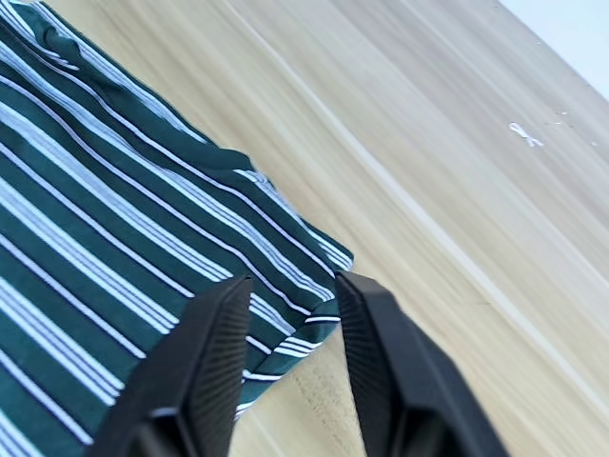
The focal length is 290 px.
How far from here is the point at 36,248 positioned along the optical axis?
0.16 meters

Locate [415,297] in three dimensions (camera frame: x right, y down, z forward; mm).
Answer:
(79, 38, 206)

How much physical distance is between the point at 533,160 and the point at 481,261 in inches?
6.17

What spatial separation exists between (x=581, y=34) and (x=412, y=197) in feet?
1.37

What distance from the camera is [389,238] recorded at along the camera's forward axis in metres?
0.22

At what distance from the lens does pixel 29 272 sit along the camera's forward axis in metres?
0.15

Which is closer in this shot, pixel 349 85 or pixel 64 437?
pixel 64 437

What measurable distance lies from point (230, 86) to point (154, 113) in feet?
0.24

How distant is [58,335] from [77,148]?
11.4 centimetres

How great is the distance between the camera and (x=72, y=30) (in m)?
0.21

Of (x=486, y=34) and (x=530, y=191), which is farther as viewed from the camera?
(x=486, y=34)

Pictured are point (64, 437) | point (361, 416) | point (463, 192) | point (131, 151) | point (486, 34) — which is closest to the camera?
point (361, 416)

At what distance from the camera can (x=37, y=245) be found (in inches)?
6.18

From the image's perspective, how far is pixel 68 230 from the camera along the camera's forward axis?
0.536ft

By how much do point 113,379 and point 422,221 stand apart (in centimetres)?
23.0

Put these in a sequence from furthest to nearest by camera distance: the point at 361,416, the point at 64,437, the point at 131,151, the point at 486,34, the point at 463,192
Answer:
1. the point at 486,34
2. the point at 463,192
3. the point at 131,151
4. the point at 64,437
5. the point at 361,416

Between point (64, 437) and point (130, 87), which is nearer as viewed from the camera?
point (64, 437)

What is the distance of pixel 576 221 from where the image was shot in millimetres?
283

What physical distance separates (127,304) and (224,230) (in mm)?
67

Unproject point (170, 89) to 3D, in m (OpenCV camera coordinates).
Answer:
(-0.105, -0.121, 0.225)

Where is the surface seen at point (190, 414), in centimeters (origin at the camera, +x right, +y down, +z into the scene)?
(-2.3, 3.4, 5.7)

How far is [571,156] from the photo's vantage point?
0.33 meters

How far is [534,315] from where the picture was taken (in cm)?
22.6
